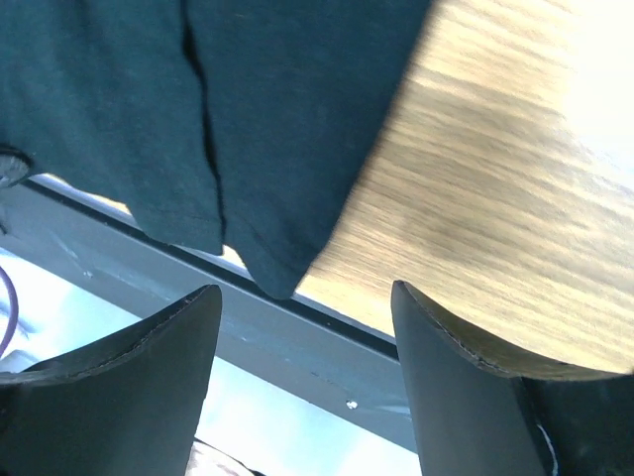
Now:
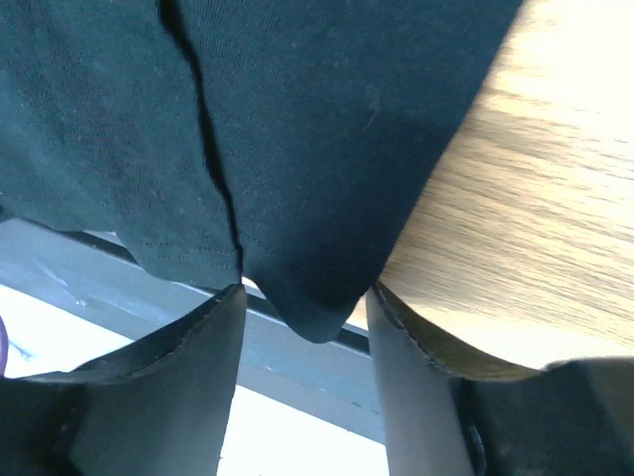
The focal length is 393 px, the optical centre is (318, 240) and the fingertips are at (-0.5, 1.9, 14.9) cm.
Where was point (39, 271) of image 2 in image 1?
[54, 243]
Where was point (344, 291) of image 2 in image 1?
[301, 254]
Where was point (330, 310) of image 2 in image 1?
[290, 271]
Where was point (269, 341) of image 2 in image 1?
[245, 314]
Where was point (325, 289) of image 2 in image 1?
[287, 253]
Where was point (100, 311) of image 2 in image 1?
[103, 283]
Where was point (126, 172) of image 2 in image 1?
[142, 152]
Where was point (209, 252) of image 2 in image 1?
[199, 220]
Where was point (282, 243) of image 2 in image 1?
[257, 216]
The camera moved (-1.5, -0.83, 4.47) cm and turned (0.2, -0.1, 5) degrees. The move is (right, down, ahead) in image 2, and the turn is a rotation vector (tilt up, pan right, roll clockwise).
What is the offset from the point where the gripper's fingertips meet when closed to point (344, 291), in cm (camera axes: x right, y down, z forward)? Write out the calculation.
Match in image 1: (301, 254)
Lens distortion: small
Without the rotation = (301, 254) rotated by (-0.2, 0.1, -5) degrees = (303, 257)
Disparity in x = 303 - 344 = -41 px
Pixels from centre = 303 - 318 = -15 px
Depth = (focal length * move right - pixels from centre * move ahead) / disparity = (393 * (-1.5) - (-15) * 4.47) / (-41) = (-589.5 - (-67.05)) / (-41) = -522.45 / (-41) = 12.7 cm
Right of the camera = (x - centre x) * depth / focal length = (344 - 318) * 12.7 / 393 = 0.8 cm
Down from the camera = (y - centre y) * depth / focal length = (291 - 240) * 12.7 / 393 = 1.6 cm
From the fingertips = (right, down, depth) - fingertips = (0.8, 1.6, 12.7) - (-0.5, 1.9, 14.9) = (1.3, -0.3, -2.2) cm
Would the fingertips close on that exact spot? maybe
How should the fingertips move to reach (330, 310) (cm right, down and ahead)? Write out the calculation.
Match in image 1: (290, 271)
Lens distortion: small
Without the rotation = (290, 271) rotated by (-0.2, 0.1, -5) degrees = (294, 275)
Disparity in x = 294 - 330 = -36 px
Pixels from centre = 294 - 318 = -24 px
Depth = (focal length * move right - pixels from centre * move ahead) / disparity = (393 * (-1.5) - (-24) * 4.47) / (-36) = (-589.5 - (-107.28)) / (-36) = -482.22 / (-36) = 13.4 cm
Right of the camera = (x - centre x) * depth / focal length = (330 - 318) * 13.4 / 393 = 0.4 cm
Down from the camera = (y - centre y) * depth / focal length = (310 - 240) * 13.4 / 393 = 2.4 cm
From the fingertips = (right, down, depth) - fingertips = (0.4, 2.4, 13.4) - (-0.5, 1.9, 14.9) = (0.9, 0.5, -1.5) cm
Would the fingertips close on that exact spot? yes
